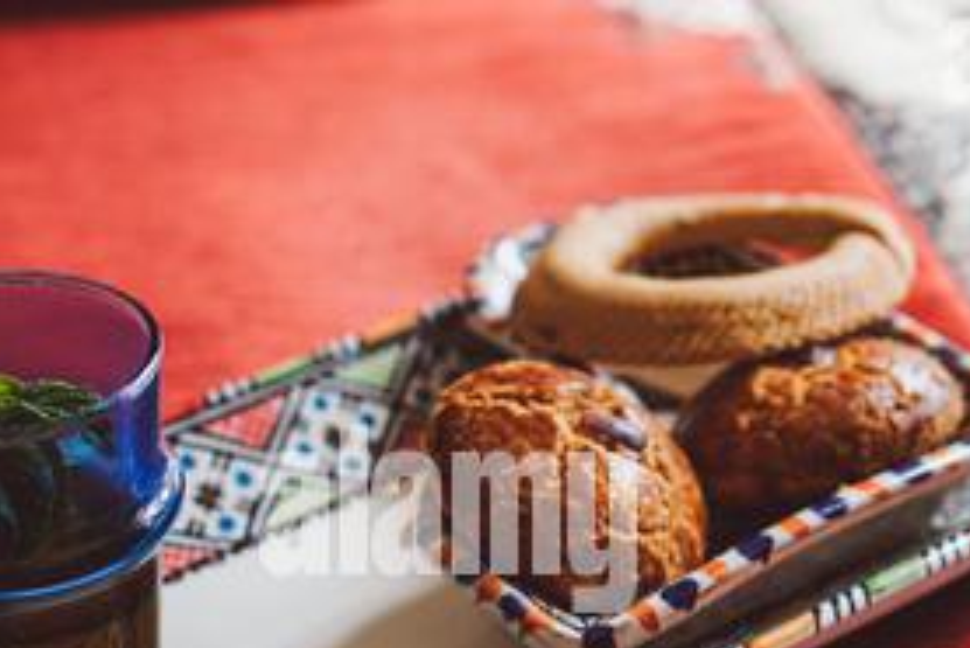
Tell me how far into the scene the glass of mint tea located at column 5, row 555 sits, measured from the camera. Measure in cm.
48.6
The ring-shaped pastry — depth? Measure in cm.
61.5
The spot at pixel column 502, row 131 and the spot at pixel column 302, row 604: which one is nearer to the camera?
spot at pixel column 302, row 604
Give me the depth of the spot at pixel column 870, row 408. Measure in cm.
60.2
